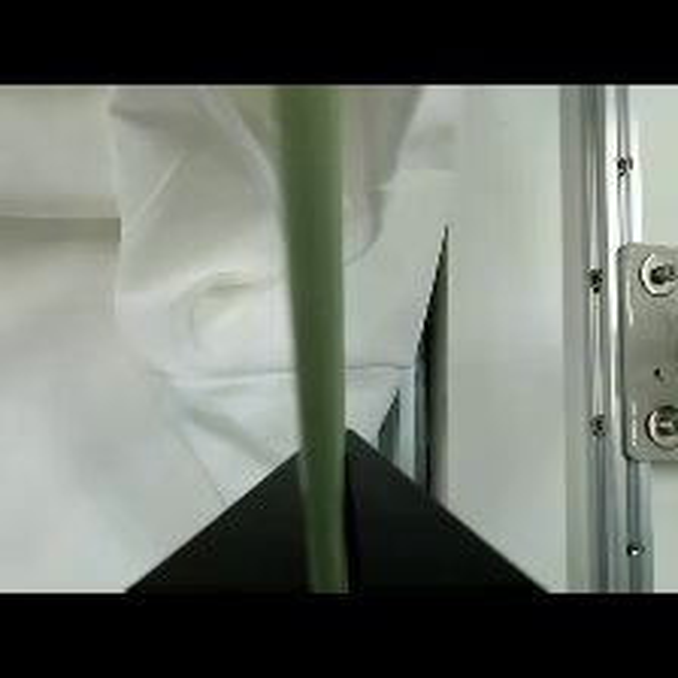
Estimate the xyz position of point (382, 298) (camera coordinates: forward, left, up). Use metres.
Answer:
(0.295, -0.027, 0.021)

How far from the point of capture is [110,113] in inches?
10.78

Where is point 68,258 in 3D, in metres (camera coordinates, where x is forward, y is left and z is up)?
(0.281, 0.096, 0.035)

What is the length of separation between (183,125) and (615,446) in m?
0.230

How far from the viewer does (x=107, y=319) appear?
0.283m

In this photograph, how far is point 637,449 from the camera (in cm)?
32.0

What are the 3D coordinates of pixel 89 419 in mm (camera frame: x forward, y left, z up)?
(278, 87, -26)

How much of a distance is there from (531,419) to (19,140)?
9.51 inches

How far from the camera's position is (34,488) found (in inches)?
10.65

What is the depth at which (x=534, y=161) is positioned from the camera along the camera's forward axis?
1.123 feet

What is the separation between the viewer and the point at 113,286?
0.285 meters

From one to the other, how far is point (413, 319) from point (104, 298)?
0.123 meters

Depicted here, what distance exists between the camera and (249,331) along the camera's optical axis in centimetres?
27.8

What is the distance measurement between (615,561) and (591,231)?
0.151 metres

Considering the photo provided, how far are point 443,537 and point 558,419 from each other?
10.87 inches

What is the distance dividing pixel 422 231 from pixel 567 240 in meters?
0.080

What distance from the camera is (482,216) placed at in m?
0.332

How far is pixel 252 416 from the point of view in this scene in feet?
0.900
